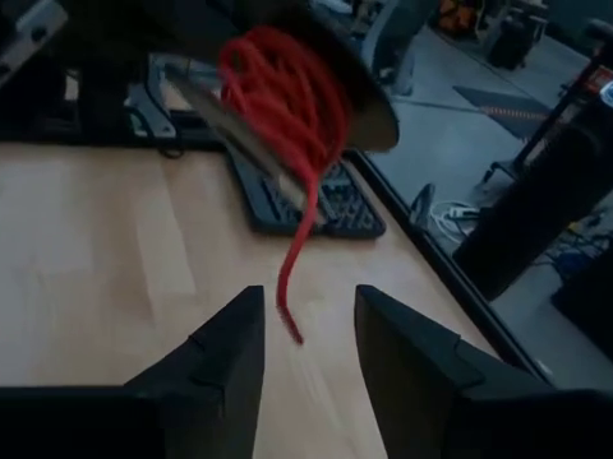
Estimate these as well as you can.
**Question:** How far away from the viewer does the spool seen at (280, 88) sit in m?
**Answer:** 0.13 meters

**Question:** Depth-wise, which is further back, point (118, 168) or point (611, 221)?
**Answer:** Point (611, 221)

**Question:** Please compute the straight-line distance between the spool seen at (280, 88) and point (118, 168). Answer in m.
**Answer:** 0.39 meters

**Question:** How far would I have to move to get from point (611, 221) to point (445, 171) in a straight line in m?
**Answer:** 0.93 meters

**Question:** Next: depth of point (499, 167) minus depth of point (607, 330). Answer in m.
**Answer:** 1.06 meters

**Question:** Point (74, 195) — depth in m?
**Answer:** 0.40 meters

